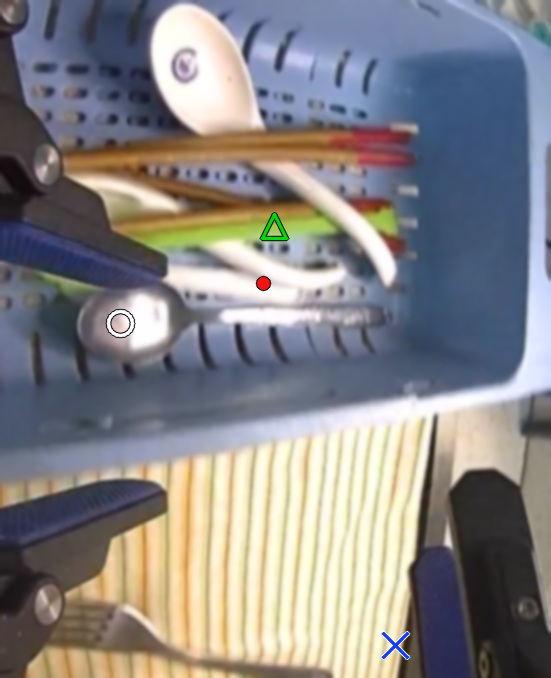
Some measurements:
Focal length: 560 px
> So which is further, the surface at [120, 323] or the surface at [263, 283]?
the surface at [263, 283]
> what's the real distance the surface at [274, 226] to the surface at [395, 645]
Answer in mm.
248 millimeters
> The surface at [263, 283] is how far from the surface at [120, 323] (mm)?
71 millimeters
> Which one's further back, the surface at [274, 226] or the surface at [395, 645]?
the surface at [395, 645]
